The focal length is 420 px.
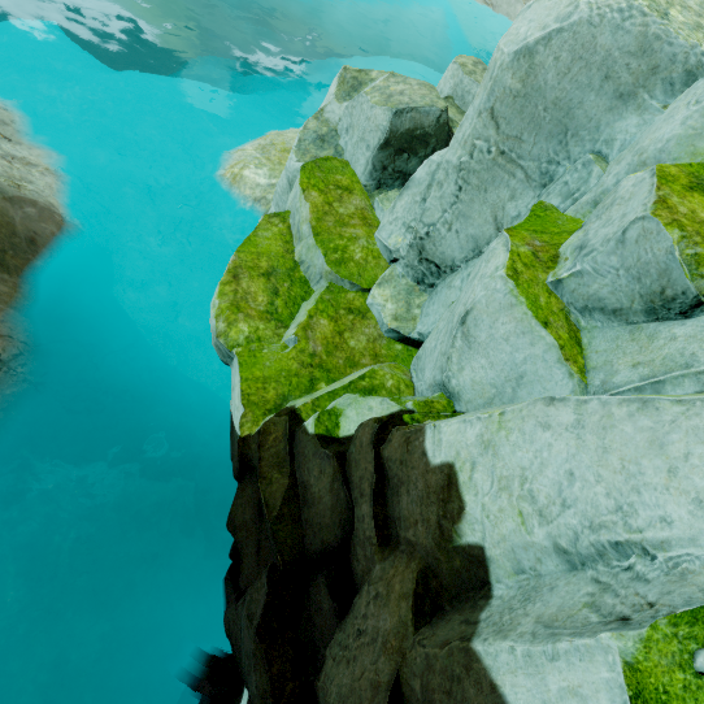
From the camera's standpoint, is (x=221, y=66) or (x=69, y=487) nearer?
(x=69, y=487)

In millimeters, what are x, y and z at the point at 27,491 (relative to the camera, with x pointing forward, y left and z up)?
(7651, 5685, -2469)

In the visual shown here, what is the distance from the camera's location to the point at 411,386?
654cm

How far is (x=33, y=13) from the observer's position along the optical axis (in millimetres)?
23544

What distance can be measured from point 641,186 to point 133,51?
107ft

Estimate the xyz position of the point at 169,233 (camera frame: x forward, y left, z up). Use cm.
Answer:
(1162, 489, 321)

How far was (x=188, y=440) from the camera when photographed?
908 cm

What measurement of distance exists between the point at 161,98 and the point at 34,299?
8.50 meters

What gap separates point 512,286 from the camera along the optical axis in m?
3.99

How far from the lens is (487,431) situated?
2.99m

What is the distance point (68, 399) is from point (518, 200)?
898 cm

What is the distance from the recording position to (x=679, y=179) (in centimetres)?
353

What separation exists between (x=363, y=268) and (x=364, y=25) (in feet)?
94.3

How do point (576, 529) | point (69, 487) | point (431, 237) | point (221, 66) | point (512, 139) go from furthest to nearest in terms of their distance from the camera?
point (221, 66) → point (69, 487) → point (431, 237) → point (512, 139) → point (576, 529)

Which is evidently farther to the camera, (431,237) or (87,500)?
(87,500)

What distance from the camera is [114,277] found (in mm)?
10435

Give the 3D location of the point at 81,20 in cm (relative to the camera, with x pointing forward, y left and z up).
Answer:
(2577, 1582, 1952)

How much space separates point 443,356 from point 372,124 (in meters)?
5.86

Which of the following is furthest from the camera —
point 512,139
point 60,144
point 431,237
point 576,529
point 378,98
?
point 60,144

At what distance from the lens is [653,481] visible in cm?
191

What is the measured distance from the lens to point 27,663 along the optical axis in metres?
6.67

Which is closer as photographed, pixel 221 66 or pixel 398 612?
pixel 398 612

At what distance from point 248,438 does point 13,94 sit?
12.5 m
